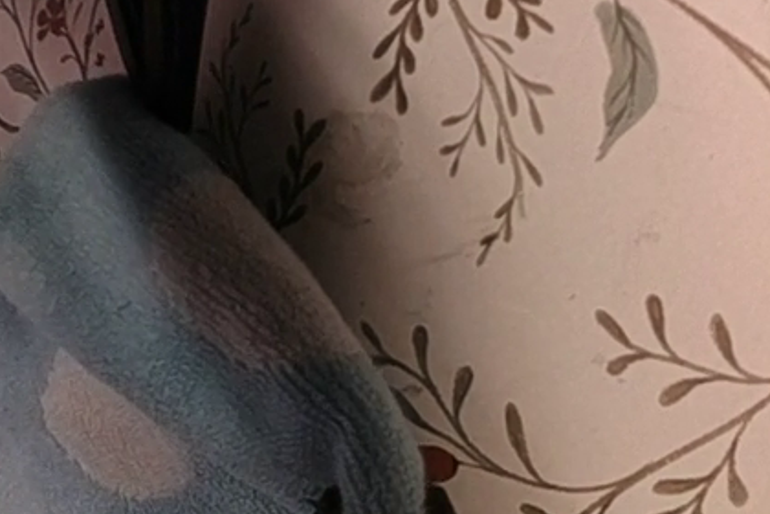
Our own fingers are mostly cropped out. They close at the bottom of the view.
Input: Is the blue towel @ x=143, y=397 on the gripper's line, within 20 mm?
Output: No
Input: I need the approach-axis distance from the fingertips to the blue towel. A rough figure will do.
Output: Approximately 18 mm
